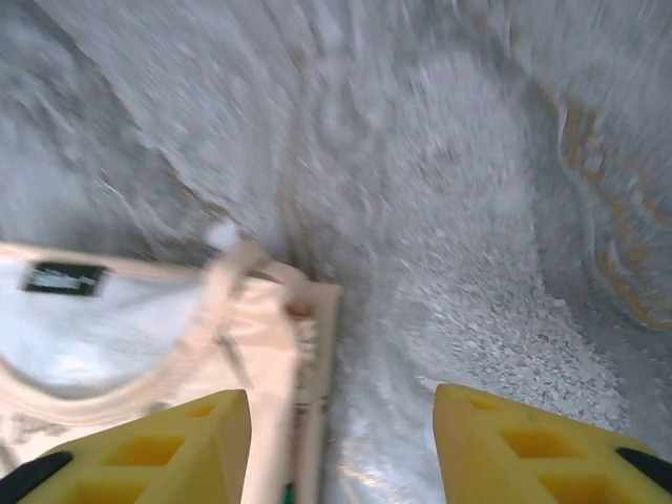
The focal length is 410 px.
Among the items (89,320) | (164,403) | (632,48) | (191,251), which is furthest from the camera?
(191,251)

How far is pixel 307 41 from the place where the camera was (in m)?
0.185

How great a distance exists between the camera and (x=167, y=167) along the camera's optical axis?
0.215 meters

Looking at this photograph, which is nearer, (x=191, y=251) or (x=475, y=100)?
(x=475, y=100)

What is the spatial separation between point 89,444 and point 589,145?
0.524ft

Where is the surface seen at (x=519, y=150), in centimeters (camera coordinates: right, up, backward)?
(6.5, 3.7, -14.6)

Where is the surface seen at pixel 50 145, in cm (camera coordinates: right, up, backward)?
(-18.1, 6.8, -25.7)

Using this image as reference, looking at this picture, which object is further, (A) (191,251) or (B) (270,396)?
(A) (191,251)

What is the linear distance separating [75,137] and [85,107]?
0.019 meters

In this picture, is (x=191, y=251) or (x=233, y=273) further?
(x=191, y=251)

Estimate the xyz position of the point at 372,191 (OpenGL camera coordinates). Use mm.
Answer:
(14, 25, -168)

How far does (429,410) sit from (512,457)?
9.8 centimetres

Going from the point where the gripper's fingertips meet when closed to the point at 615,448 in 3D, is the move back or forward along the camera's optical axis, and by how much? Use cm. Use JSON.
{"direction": "back", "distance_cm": 3.1}

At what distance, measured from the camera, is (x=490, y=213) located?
5.87 inches

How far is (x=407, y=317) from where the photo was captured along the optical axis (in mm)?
160

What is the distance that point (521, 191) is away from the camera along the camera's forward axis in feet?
0.477

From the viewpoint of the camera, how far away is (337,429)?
0.169 meters

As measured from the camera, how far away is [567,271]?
138mm

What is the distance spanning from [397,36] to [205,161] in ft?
0.352

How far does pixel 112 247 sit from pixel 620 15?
0.251 metres

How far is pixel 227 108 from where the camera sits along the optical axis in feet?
0.659

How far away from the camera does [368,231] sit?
0.551 feet

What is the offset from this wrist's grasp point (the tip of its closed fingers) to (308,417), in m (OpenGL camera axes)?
(-0.012, -0.025, -0.057)

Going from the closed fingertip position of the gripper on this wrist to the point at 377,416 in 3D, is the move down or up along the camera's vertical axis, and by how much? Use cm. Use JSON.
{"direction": "down", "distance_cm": 3.0}

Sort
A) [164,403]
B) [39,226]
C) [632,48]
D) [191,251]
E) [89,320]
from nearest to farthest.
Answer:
[632,48] < [164,403] < [89,320] < [191,251] < [39,226]

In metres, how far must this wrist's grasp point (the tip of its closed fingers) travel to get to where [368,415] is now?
0.077

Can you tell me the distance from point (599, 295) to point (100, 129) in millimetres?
263
